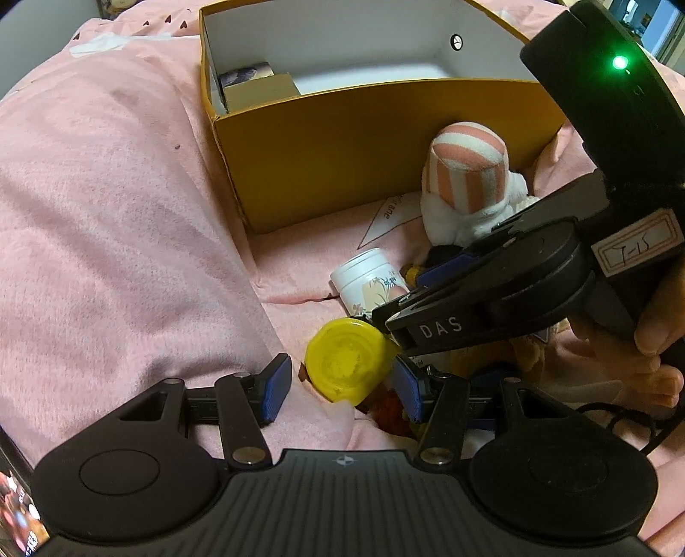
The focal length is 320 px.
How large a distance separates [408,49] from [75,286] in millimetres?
412

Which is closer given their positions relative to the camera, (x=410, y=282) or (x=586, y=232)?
(x=586, y=232)

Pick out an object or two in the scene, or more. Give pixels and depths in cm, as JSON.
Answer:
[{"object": "yellow lid", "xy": [346, 362], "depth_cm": 17.1}, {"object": "yellow box", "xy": [364, 159], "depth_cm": 18.9}]

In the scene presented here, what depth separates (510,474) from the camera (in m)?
0.049

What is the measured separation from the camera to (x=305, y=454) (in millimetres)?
61

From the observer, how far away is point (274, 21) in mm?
234

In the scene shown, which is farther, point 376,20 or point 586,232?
point 376,20

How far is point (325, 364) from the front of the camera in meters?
0.172

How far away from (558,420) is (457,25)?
0.414m

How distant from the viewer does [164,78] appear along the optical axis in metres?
0.168

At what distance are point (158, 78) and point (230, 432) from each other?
0.233m

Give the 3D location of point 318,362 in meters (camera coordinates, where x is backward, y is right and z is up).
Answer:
(-0.172, -0.014, -0.044)

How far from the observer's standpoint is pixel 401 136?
0.179 metres

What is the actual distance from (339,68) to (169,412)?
375mm

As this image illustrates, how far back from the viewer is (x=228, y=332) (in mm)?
122

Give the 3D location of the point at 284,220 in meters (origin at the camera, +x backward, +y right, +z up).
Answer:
(-0.222, -0.043, 0.045)

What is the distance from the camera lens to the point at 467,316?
0.108 metres

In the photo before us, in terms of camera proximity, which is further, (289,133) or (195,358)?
(289,133)
